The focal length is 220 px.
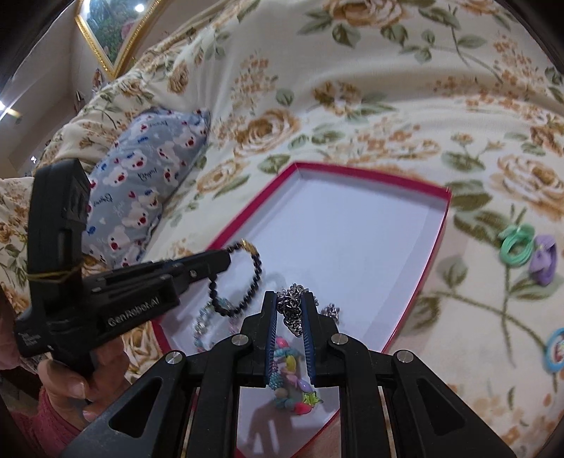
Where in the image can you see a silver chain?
(293,310)

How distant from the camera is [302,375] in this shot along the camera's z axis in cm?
14.5

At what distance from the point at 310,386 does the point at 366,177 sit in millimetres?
221

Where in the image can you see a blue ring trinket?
(557,349)

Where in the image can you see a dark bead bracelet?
(256,275)

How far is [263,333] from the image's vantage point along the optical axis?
0.277 feet

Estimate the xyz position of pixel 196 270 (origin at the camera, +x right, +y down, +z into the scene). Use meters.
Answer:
(-0.067, 0.022, 0.151)

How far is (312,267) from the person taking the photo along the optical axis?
210 mm

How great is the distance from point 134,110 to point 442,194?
942mm

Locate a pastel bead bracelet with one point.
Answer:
[203,324]

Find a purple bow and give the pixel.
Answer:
[545,261]

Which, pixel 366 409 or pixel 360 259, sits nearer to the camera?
pixel 366 409

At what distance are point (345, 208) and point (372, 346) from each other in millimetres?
154

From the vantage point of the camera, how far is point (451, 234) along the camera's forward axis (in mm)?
168

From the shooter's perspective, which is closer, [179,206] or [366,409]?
[366,409]

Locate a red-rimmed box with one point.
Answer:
(437,243)

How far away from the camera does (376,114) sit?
34.7 centimetres

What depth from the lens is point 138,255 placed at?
464mm

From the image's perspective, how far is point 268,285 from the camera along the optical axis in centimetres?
21.6

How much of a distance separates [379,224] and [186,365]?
20.5 centimetres

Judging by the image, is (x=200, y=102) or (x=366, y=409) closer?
(x=366, y=409)

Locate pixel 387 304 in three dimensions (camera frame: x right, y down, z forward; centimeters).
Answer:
(8.1, 5.0, 15.5)

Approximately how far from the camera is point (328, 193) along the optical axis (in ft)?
0.875
